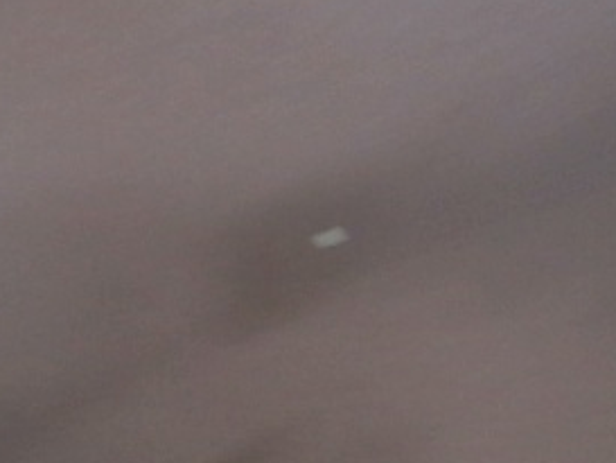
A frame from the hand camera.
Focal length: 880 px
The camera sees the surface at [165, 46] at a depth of 229 millimetres.
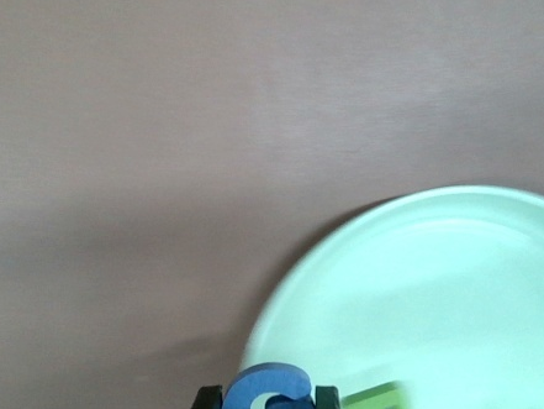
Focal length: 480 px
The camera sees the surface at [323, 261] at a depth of 211 millimetres.
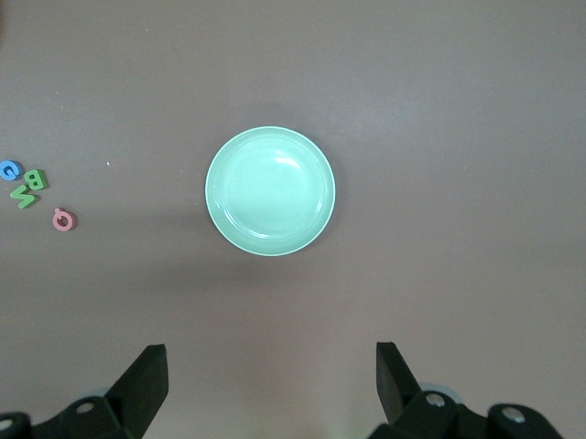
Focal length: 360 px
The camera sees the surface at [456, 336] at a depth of 599 millimetres.
